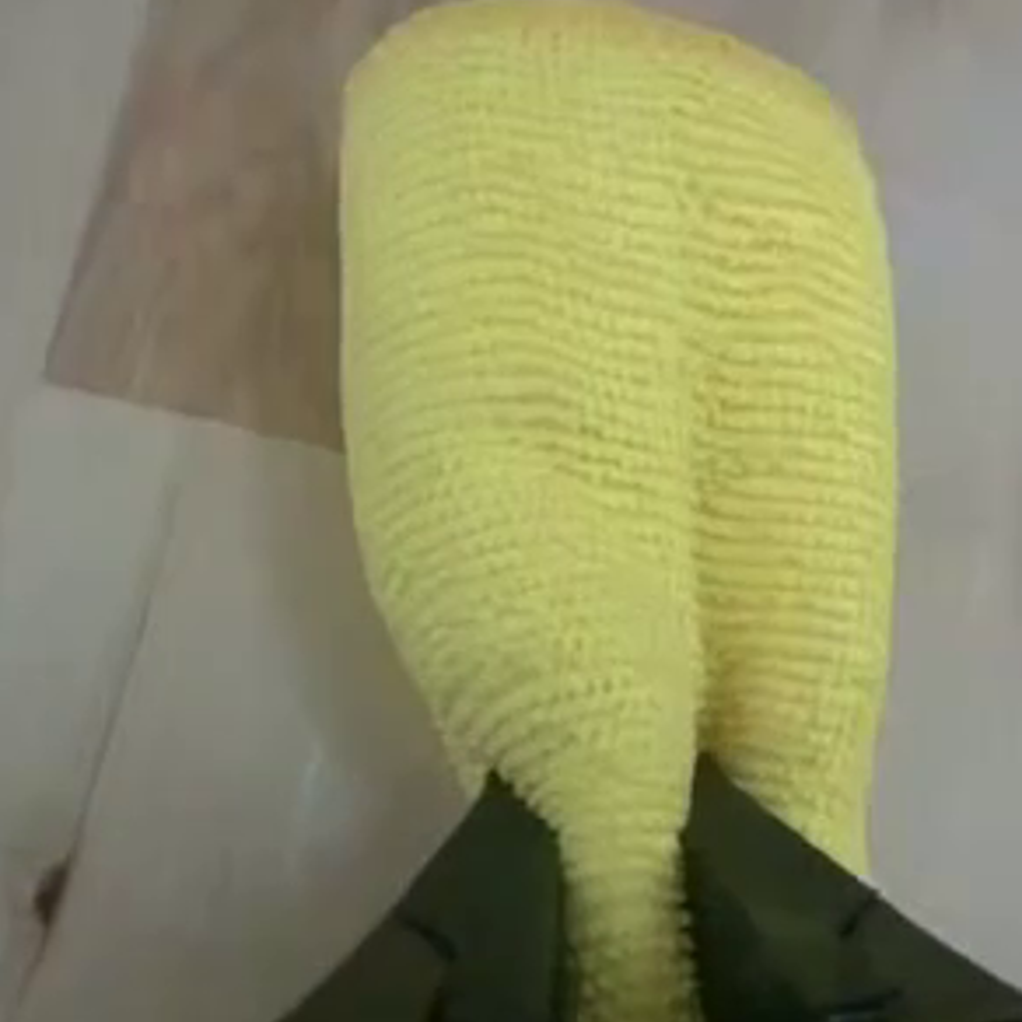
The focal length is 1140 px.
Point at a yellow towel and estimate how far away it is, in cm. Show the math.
Position in the image: (617, 306)
Edge pixels: (386, 616), (887, 616)
Apparent span = 887 - 386 = 501 px
Real span ≈ 4.6 cm
Depth = focal length * real span / apparent span = 1140 * 4.6 / 501 = 10.5 cm
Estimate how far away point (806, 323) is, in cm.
10.8
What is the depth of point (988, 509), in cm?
13.3
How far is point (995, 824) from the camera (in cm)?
12.6
